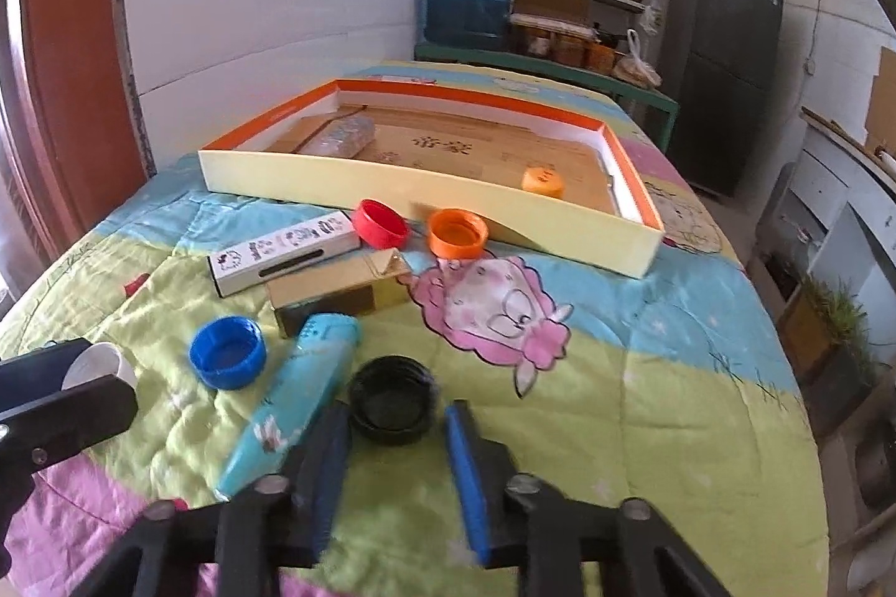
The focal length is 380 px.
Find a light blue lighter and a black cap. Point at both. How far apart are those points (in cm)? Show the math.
Light blue lighter: pixel (292, 395), depth ~ 12.4 cm
Black cap: pixel (395, 398), depth ~ 12.8 cm
Gap across the image ~ 3.5 cm
Depth gap = 12.8 - 12.4 = 0.4 cm
Total distance = sqrt(gap across the image**2 + depth gap**2) = sqrt(3.5**2 + 0.4**2) = 3.5 cm
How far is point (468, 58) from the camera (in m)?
0.914
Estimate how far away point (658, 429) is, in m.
0.125
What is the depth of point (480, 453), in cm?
9.2
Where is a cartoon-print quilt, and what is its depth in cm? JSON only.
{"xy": [622, 376], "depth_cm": 14.4}
